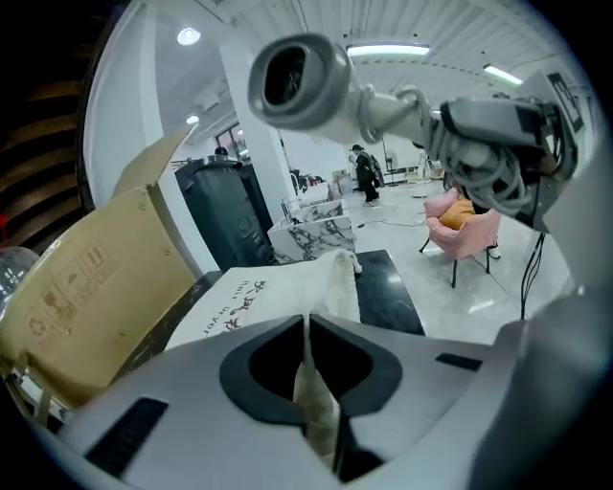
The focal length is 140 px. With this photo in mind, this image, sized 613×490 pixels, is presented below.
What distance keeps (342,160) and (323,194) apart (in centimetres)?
451.1

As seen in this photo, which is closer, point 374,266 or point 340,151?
point 374,266

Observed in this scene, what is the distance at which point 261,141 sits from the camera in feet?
3.317

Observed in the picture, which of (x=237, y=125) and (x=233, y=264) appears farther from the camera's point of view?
(x=237, y=125)

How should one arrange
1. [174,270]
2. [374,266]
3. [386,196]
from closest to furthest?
[374,266] → [174,270] → [386,196]

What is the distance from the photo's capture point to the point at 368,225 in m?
2.541

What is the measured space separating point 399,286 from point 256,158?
4.346ft

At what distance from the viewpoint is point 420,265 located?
4.330 feet

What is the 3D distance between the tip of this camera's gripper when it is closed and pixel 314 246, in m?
0.678

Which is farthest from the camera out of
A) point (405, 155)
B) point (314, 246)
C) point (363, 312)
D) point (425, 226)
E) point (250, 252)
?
point (405, 155)

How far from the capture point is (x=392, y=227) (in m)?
2.240

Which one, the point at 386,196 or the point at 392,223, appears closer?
the point at 392,223

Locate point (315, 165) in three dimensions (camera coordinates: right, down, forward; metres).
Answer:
(0.410, -3.292, 5.478)

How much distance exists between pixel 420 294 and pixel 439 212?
808 millimetres

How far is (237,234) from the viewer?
2.917 feet

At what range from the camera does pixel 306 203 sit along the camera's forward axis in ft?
5.464

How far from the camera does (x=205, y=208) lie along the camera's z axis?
0.732 meters

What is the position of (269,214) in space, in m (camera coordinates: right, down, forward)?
(-0.358, -0.304, 1.403)

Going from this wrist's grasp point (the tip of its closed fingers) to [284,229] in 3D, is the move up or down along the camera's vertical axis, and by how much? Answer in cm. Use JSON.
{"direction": "up", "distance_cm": 14.0}

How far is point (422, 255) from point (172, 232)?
218.3 centimetres

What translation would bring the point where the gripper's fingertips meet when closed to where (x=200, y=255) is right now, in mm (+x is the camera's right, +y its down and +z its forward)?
(-494, -8, 476)

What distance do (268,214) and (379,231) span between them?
5.917 feet

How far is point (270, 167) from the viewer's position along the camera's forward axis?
1.107 meters

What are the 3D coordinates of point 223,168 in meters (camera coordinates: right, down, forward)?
(-0.552, -0.517, 0.836)

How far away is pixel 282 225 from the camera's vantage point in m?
0.895

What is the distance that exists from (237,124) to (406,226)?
680.3cm

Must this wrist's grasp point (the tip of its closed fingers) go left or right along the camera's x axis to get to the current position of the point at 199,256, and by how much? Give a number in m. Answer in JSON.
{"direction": "left", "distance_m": 0.494}
